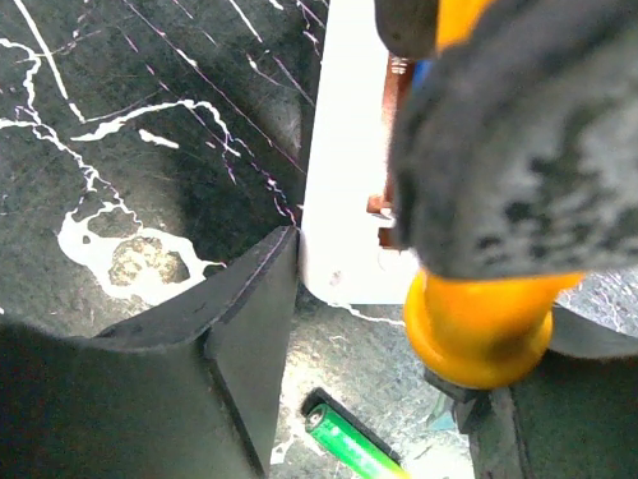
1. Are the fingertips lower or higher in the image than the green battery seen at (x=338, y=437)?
Higher
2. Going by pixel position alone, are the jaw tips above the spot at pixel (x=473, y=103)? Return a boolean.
False
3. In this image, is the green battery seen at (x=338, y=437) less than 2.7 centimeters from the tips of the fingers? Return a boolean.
False
